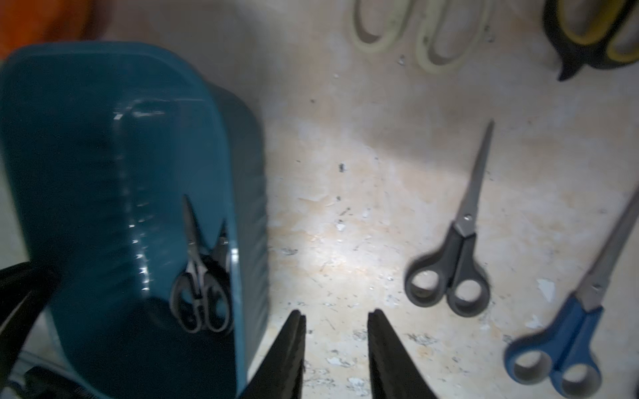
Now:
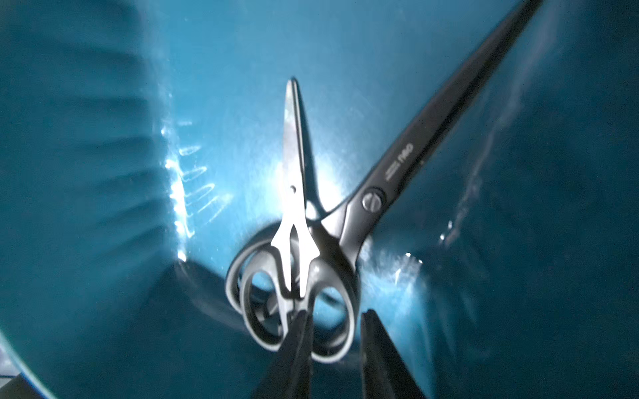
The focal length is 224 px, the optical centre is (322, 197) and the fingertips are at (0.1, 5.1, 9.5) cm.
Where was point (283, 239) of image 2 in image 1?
[191, 267]
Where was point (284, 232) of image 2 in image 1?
[191, 264]
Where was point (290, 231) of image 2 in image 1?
[193, 263]
